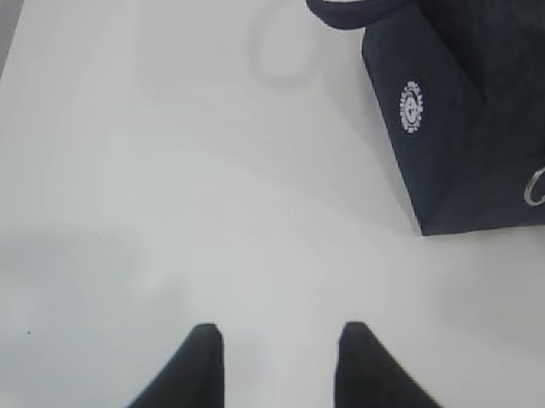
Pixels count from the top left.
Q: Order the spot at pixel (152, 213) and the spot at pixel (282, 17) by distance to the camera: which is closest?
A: the spot at pixel (152, 213)
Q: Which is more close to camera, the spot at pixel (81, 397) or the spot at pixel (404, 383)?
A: the spot at pixel (404, 383)
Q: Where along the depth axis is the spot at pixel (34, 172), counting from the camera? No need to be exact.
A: roughly 49 cm
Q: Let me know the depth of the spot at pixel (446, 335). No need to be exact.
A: roughly 37 cm
